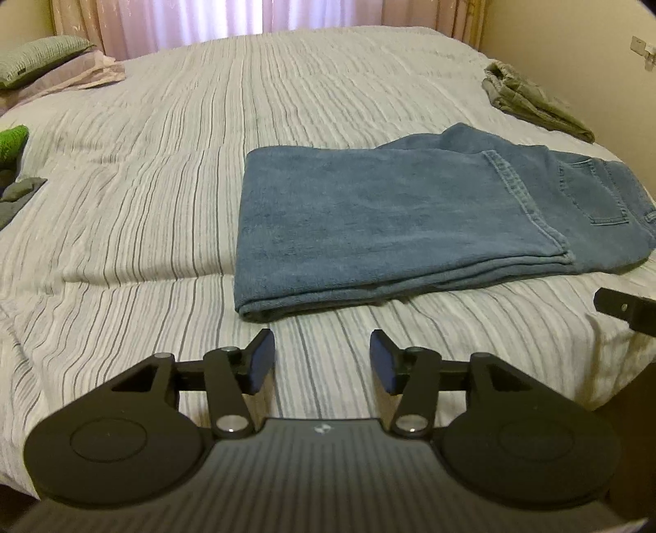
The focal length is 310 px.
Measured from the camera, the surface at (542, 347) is 16.4 cm away.
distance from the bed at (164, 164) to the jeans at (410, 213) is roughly 30.3 cm
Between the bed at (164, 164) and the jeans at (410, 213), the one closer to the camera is the jeans.
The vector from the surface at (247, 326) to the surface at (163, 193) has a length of 19.2 cm.
